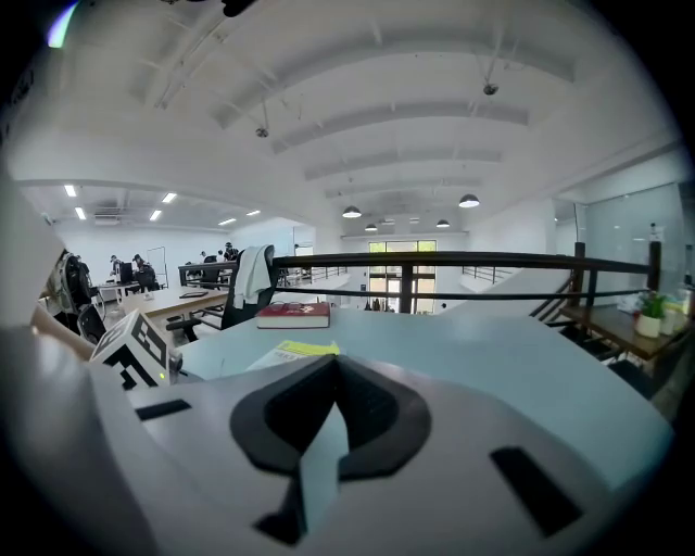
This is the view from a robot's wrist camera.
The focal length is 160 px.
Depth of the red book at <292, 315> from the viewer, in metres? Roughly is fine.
Seen from the camera, the red book at <292, 315> lies at a depth of 0.58 m.

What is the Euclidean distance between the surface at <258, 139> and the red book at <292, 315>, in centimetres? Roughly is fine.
The surface at <258, 139> and the red book at <292, 315> sit about 400 cm from each other.

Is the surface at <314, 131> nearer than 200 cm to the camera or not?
No.

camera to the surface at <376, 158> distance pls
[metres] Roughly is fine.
The surface at <376, 158> appears at a camera distance of 3.73 m.

